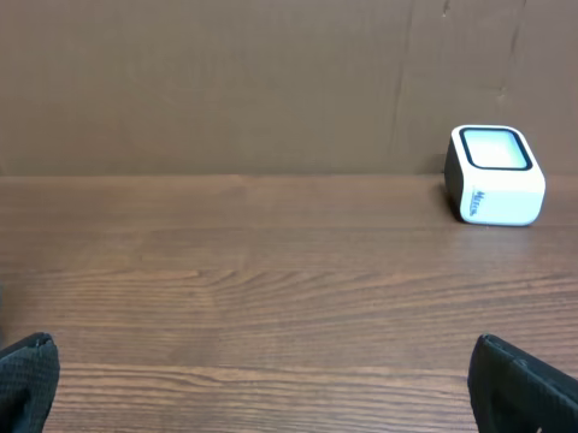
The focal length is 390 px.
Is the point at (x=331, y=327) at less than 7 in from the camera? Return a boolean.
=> False
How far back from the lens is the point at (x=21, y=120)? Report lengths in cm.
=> 60.9 cm.
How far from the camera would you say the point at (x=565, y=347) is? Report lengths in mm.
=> 329 mm.
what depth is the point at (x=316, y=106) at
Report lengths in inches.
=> 23.4 in.
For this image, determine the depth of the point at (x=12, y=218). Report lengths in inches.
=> 19.6 in.
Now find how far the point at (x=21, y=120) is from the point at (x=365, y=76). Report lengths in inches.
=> 21.8 in.
